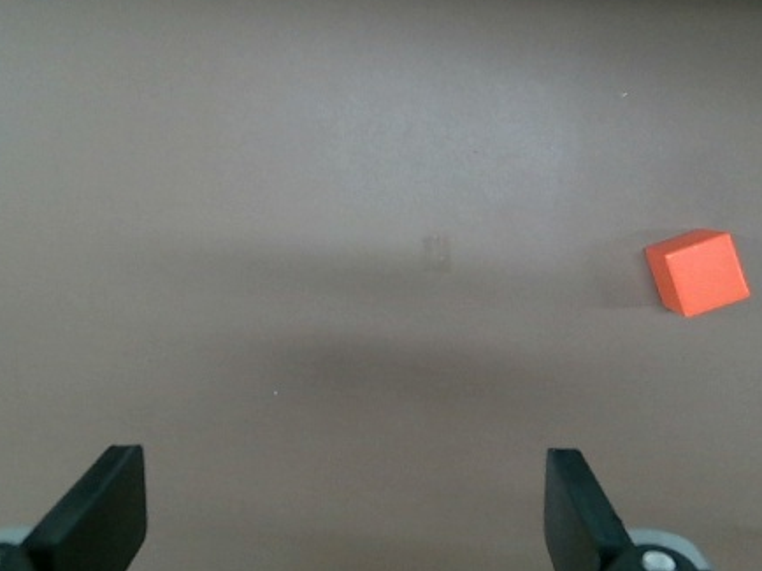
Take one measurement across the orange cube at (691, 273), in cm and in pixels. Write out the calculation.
Actual span ≈ 5.9 cm
Opposite edges: (657, 285), (737, 258)
Apparent span = √((737 − 657)² + (285 − 258)²) = 84 px
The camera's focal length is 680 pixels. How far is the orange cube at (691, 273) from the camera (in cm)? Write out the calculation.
Distance from the camera = focal length × actual span / apparent span = 680 × 5.9 / 84 = 47.8 cm
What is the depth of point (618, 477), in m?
0.545
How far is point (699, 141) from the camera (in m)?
0.528
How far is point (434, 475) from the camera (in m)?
0.554
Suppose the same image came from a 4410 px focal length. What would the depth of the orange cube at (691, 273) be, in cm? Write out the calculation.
Distance from the camera = focal length × actual span / apparent span = 4410 × 5.9 / 84 = 309.8 cm
